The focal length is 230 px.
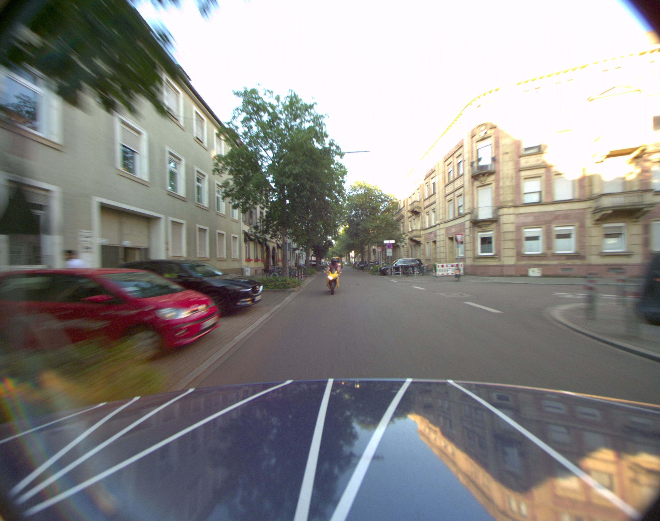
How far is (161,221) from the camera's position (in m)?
11.7

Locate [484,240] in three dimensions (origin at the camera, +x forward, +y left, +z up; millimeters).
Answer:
(21150, -13989, 2052)

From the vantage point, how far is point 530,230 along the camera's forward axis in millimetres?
16417

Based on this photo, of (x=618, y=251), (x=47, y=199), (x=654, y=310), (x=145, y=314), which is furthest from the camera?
(x=618, y=251)

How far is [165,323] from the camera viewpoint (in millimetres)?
3948

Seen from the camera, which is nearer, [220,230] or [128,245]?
[128,245]

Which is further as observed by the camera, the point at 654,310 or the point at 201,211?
the point at 201,211

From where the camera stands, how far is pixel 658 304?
4.85 metres

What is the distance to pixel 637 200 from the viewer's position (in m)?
13.5

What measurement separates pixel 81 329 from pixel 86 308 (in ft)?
1.18

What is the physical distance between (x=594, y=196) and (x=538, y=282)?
21.3 ft

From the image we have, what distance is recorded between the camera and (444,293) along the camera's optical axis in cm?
1074

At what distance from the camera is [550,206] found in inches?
625

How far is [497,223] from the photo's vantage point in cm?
1706

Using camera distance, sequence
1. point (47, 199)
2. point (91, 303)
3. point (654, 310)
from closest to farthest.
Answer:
point (91, 303), point (654, 310), point (47, 199)

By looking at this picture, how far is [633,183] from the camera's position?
14.1 m

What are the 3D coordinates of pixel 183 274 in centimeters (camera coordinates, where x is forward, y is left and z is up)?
(647, 412, -33)

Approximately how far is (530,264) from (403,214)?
70.3 feet

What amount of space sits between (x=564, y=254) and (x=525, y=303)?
11854 mm

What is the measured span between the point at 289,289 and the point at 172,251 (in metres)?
6.83

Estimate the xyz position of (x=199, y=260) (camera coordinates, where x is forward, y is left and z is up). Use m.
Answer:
(14.83, 8.44, 0.18)

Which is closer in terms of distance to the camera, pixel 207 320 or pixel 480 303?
pixel 207 320

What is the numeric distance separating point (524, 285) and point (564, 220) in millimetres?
5996
